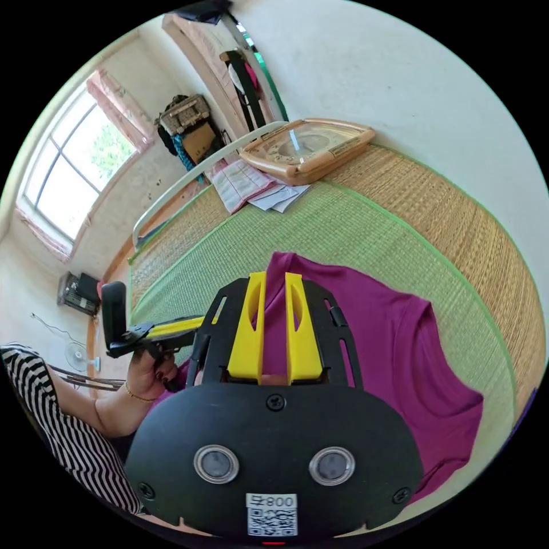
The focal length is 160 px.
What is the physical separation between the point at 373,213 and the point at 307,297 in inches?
12.43

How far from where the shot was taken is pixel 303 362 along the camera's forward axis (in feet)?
0.206

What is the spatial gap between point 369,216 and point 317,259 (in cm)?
15.5

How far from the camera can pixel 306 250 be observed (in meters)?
0.315

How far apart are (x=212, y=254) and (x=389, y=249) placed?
41.2 centimetres

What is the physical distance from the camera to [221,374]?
0.185 ft

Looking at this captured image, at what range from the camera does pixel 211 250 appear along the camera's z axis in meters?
0.413

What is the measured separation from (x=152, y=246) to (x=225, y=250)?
0.446 m

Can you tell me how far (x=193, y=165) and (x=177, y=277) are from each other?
2.204 metres

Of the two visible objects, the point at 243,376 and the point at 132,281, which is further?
the point at 132,281

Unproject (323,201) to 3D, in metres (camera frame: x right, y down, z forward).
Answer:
(0.114, -0.185, 0.352)

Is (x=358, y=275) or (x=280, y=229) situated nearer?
(x=358, y=275)

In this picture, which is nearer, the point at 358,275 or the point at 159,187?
the point at 358,275

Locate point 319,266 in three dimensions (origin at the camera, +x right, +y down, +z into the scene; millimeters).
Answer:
(76, -21, 280)

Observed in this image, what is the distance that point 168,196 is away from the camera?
565 millimetres

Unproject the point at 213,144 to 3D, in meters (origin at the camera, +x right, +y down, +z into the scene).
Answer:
(-0.843, -1.769, 1.588)

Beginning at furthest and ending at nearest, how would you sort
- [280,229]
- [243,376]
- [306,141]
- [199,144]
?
[199,144] > [306,141] > [280,229] > [243,376]

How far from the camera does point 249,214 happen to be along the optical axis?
0.424 m

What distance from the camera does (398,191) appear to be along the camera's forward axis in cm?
29.1

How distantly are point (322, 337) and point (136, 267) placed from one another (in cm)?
81.7

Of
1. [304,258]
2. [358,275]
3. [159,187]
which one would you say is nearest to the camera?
[358,275]

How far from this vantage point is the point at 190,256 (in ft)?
1.435

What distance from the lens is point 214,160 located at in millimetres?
564
